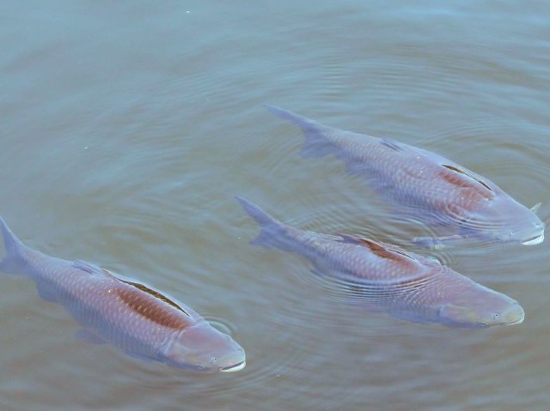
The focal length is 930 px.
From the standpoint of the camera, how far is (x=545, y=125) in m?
8.69

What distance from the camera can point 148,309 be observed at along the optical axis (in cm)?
629

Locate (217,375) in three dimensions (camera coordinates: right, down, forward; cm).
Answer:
(-39, 116, 632)

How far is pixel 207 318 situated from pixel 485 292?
2.01 metres

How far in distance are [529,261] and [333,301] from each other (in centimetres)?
158

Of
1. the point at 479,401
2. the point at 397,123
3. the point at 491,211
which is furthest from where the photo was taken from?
the point at 397,123

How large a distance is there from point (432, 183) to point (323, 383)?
6.61 feet

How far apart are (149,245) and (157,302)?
4.34 feet

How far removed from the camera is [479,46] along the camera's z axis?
9984 millimetres

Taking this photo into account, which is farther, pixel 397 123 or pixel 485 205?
pixel 397 123

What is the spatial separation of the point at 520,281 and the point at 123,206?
3386mm

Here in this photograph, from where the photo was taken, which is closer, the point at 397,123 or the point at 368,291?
the point at 368,291

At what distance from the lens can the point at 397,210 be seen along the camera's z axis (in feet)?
25.2

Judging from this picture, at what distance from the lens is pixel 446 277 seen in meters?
6.59

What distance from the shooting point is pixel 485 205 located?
721 centimetres

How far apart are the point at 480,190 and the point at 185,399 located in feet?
9.34

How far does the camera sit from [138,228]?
25.6 feet

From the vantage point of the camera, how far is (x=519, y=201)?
781cm

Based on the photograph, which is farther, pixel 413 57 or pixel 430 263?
pixel 413 57

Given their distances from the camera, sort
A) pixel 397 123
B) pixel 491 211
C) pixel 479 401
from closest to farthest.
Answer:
pixel 479 401 < pixel 491 211 < pixel 397 123

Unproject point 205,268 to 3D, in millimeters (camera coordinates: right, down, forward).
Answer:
(-547, 503, 7336)

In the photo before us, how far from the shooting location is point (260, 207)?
7.97 metres

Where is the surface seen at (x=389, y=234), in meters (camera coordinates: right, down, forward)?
(0.93, 0.24, 7.54)
